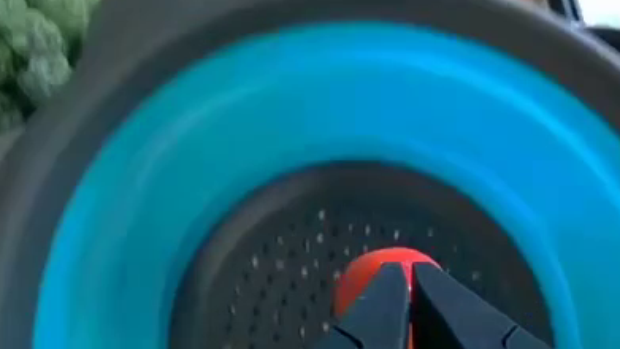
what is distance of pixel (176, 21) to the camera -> Estimated at 14.4 cm.
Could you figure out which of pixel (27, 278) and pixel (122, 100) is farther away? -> Farther: pixel (122, 100)
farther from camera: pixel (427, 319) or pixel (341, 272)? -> Pixel (341, 272) is further.
